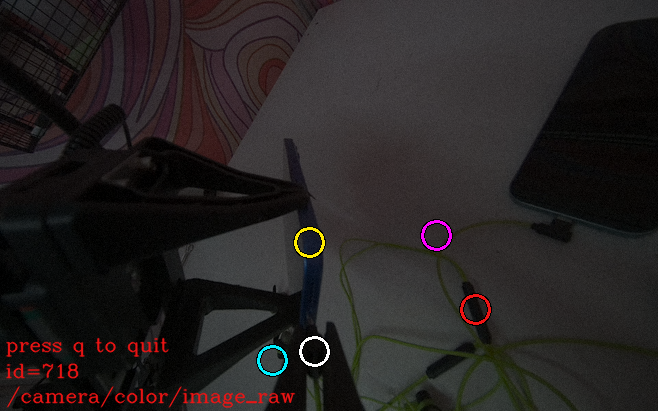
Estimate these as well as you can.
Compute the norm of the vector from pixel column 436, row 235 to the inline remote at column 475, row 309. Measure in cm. 6.1 centimeters
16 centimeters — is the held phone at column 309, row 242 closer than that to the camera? Yep
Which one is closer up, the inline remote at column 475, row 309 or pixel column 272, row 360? The inline remote at column 475, row 309
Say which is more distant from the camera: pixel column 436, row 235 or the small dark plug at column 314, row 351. Pixel column 436, row 235
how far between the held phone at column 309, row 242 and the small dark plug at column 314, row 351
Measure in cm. 3.6 centimeters
